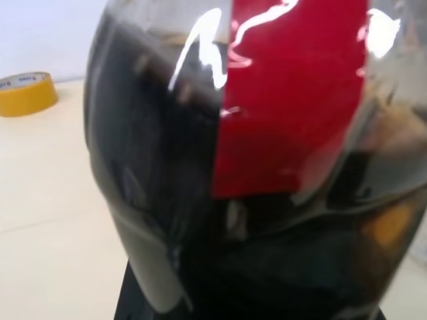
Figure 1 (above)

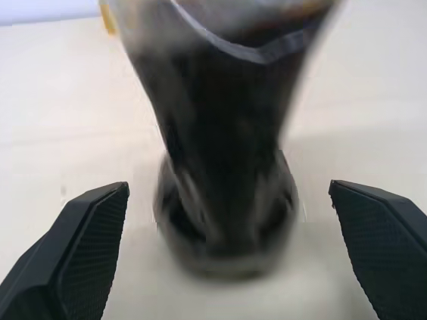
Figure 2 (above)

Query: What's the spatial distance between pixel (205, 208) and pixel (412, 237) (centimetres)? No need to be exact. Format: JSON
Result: {"estimate_cm": 5}
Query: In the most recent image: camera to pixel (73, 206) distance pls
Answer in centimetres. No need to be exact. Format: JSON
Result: {"estimate_cm": 7}
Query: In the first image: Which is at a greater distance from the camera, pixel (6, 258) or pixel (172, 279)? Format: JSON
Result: {"estimate": "pixel (6, 258)"}
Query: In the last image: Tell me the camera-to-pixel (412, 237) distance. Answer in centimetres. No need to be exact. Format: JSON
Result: {"estimate_cm": 7}
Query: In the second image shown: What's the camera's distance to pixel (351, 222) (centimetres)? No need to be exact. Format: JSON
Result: {"estimate_cm": 9}
